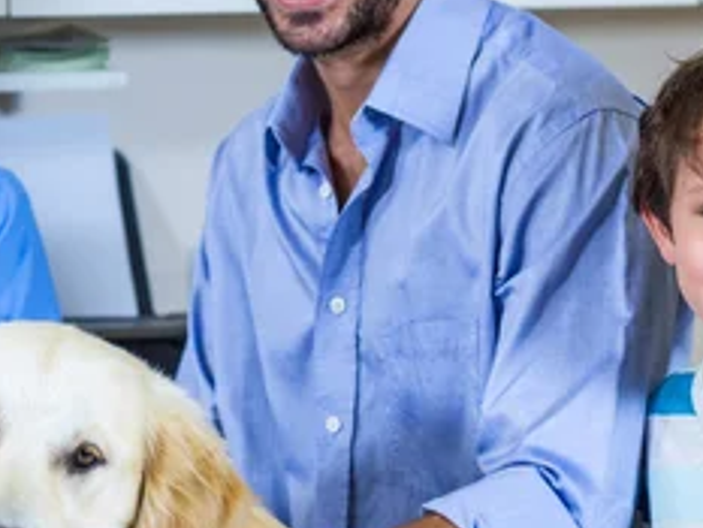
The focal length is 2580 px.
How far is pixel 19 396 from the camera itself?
1.73 metres

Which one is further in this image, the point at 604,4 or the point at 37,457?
the point at 604,4

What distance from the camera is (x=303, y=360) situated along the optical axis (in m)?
2.08

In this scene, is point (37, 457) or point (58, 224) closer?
point (37, 457)

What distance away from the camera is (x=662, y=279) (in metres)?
1.94

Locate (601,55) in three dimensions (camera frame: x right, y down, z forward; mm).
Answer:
(372, -309, 3834)

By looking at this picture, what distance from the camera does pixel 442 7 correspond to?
79.6 inches

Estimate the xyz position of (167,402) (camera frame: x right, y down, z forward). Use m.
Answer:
(-0.13, 0.10, 1.78)

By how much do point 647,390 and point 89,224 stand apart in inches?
60.7

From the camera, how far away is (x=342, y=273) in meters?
2.04

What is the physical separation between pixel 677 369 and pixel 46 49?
1.46 metres

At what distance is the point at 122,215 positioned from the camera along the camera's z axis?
132 inches

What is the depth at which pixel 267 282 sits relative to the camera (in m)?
2.12

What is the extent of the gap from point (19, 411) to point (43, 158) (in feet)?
5.33

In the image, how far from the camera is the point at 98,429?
1.73 metres

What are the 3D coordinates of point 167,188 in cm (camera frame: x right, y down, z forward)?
(-26, -11, 360)

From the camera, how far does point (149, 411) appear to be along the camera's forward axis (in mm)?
1756

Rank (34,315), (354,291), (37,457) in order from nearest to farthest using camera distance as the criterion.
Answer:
(37,457) < (354,291) < (34,315)

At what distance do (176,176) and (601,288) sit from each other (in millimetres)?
1778

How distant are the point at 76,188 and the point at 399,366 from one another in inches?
54.8

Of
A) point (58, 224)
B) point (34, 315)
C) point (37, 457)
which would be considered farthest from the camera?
point (58, 224)

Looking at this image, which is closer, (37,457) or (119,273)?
(37,457)

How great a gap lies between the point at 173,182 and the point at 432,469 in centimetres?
165
